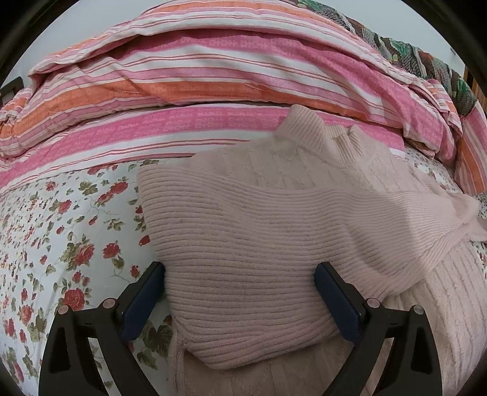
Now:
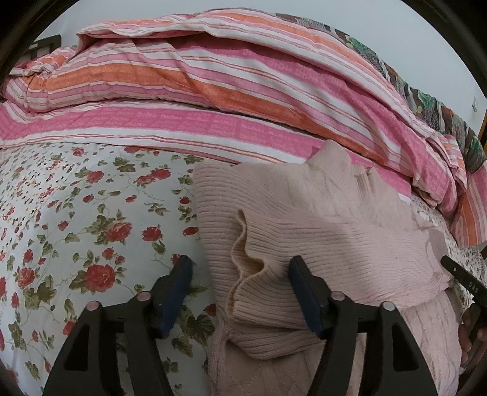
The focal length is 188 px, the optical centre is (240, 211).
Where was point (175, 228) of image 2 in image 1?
[132, 240]
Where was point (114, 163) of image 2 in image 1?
[79, 188]
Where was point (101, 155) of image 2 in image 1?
[69, 184]
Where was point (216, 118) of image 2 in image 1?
[172, 113]
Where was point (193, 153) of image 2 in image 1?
[149, 157]
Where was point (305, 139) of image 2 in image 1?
[271, 111]
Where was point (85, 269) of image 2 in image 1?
[63, 295]
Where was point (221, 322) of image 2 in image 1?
[175, 331]
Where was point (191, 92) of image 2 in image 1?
[142, 96]
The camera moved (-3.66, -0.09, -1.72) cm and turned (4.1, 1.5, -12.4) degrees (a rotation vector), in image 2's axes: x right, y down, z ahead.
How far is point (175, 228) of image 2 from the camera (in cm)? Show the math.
In image 1: (132, 240)
Lens distortion: too large to triangulate
Depth ≈ 12.8 cm
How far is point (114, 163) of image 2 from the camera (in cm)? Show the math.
In image 1: (79, 188)
Lens distortion: too large to triangulate
Depth ≈ 16.1 cm
